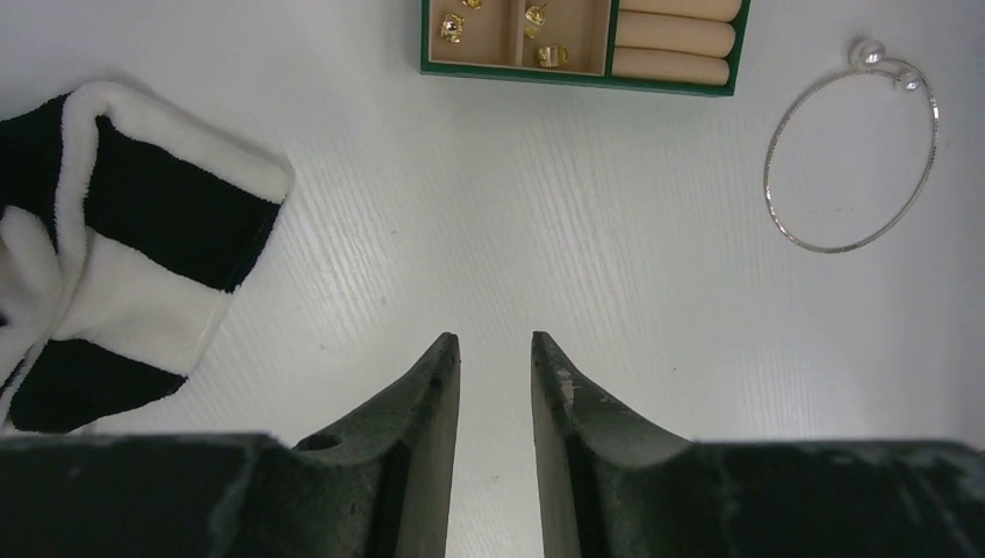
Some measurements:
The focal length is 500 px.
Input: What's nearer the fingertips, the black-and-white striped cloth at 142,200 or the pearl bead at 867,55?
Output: The nearer one: the black-and-white striped cloth.
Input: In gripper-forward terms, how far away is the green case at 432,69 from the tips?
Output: 13.5 centimeters along the approach axis.
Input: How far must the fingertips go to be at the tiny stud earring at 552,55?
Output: Looks like 16.3 centimeters.
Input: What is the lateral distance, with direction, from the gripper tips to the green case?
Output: Maybe 2.7 centimeters to the left.
